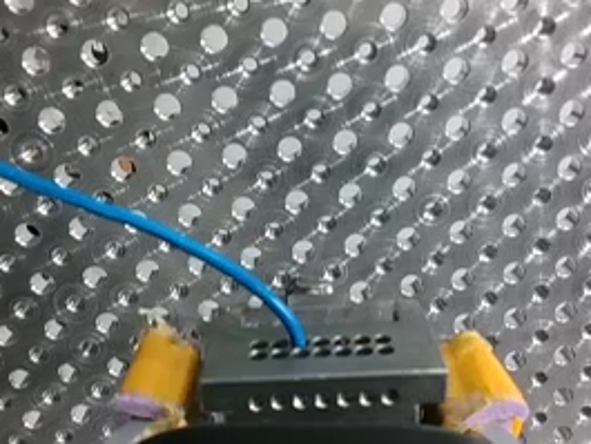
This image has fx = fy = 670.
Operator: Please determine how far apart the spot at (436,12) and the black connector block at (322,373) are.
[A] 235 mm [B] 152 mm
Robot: [B] 152 mm
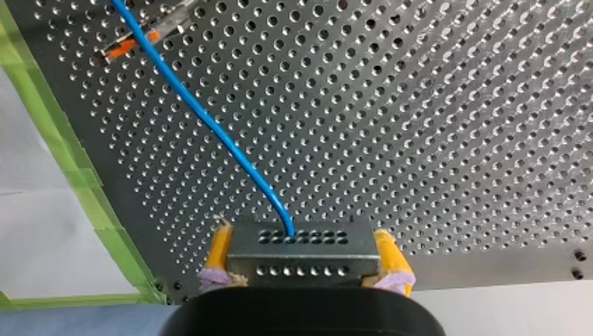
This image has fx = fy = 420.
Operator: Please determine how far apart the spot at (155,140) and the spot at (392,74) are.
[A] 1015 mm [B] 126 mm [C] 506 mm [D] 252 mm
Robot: [D] 252 mm
